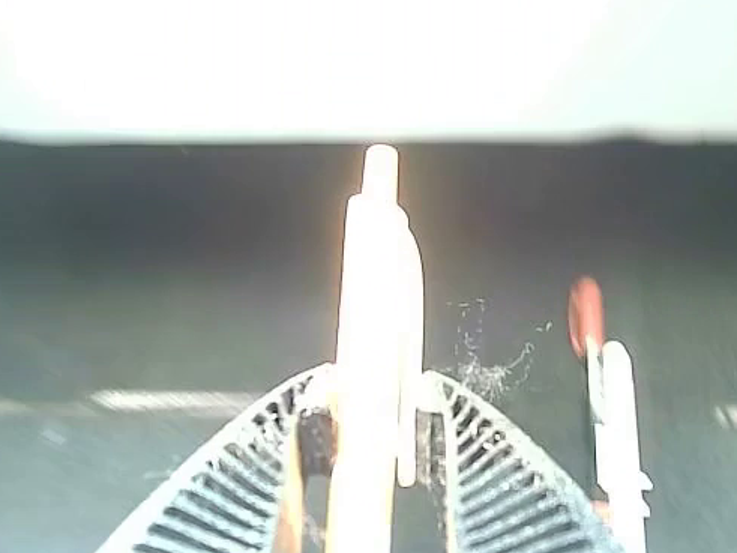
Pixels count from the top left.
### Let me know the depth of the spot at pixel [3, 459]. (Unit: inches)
Maybe 14.2 in.

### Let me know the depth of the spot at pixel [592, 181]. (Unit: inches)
Maybe 15.1 in.

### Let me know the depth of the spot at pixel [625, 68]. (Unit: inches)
Maybe 14.4 in.

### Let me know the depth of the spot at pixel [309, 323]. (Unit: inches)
Maybe 14.5 in.

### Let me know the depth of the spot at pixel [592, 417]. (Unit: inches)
Maybe 12.8 in.

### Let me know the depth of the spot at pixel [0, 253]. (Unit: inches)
Maybe 16.3 in.

